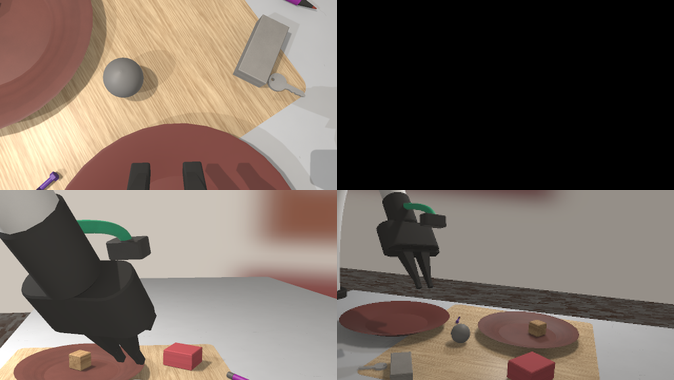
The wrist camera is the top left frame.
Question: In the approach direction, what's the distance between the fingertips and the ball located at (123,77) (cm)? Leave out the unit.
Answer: 9.5

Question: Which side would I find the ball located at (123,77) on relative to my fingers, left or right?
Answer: left

